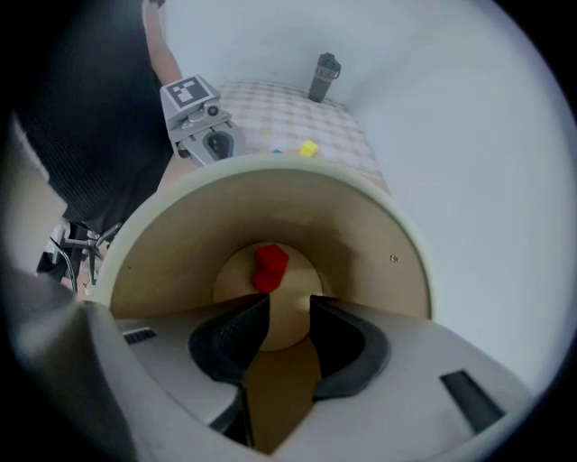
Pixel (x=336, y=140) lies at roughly 383mm from the camera.
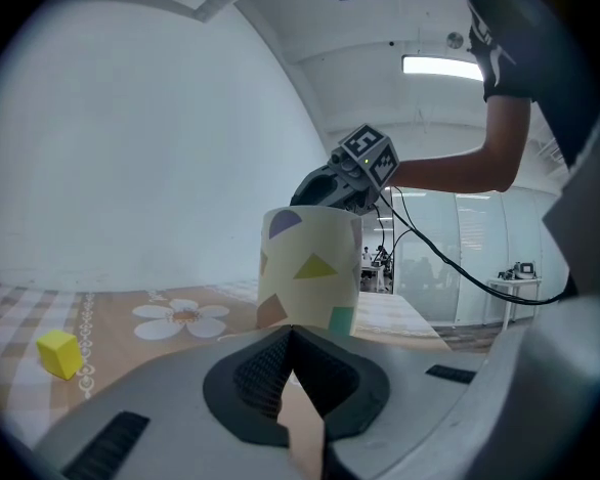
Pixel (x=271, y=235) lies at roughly 218mm from the camera.
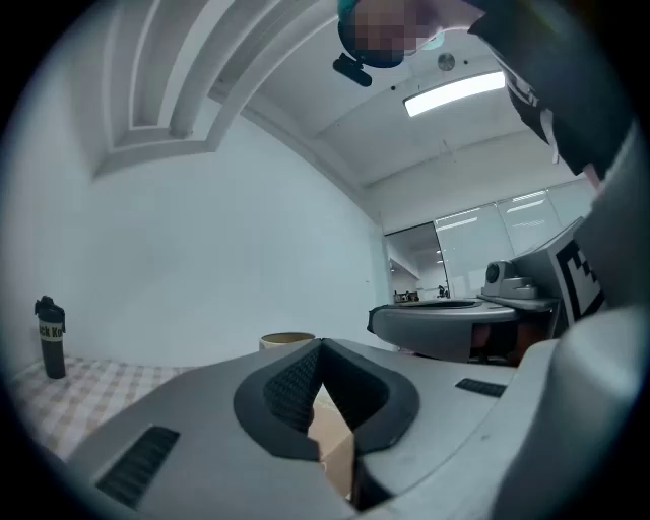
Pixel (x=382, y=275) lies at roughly 2323mm from the camera.
